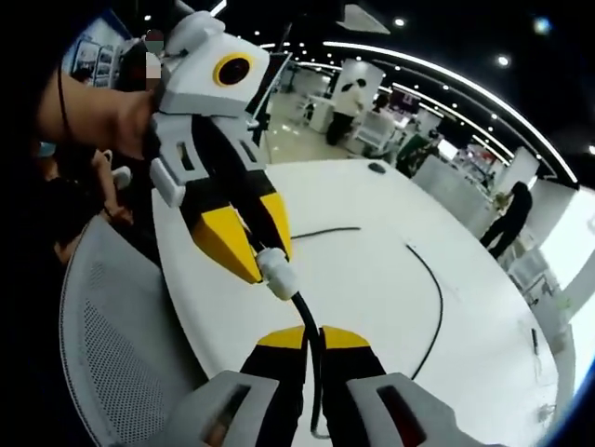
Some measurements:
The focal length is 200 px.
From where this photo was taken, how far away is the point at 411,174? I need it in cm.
About 223.1 centimetres.

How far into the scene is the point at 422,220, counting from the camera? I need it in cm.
I'd estimate 69.7 centimetres.

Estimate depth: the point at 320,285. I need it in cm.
Approximately 35.9 centimetres.

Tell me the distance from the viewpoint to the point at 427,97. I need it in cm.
Somewhere near 394.1 centimetres.

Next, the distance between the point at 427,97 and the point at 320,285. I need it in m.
Straight line: 6.439 metres.

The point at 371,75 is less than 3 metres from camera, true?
No

